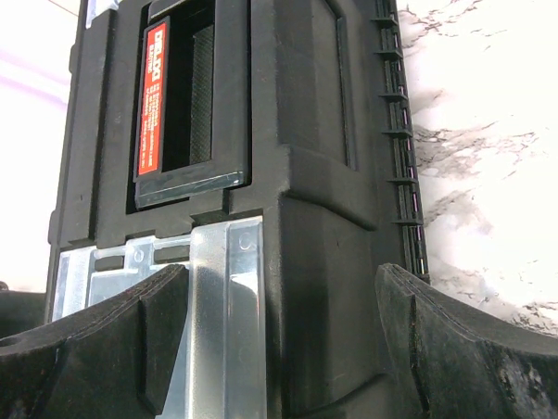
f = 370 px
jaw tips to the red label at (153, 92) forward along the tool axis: 97 millimeters
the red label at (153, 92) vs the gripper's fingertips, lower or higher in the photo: higher
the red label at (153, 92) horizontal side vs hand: left
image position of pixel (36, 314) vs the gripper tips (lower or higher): lower
